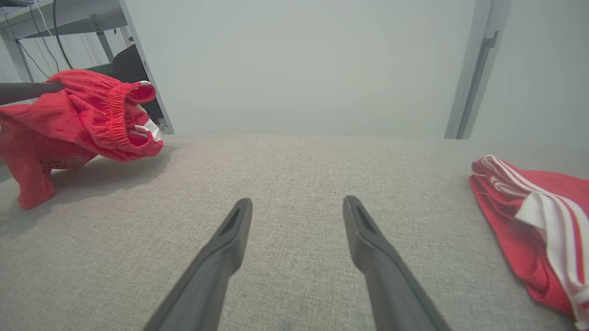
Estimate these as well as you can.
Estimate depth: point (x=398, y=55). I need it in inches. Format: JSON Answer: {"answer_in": 21.9}
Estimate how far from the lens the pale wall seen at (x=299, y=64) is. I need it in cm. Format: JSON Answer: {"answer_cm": 63.5}
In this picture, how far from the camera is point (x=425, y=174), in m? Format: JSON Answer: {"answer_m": 0.266}
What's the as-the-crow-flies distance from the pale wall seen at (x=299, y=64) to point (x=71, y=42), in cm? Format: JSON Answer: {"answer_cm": 196.6}
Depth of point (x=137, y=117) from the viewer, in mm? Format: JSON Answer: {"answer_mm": 306}
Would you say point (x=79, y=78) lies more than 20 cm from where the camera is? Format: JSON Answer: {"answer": true}
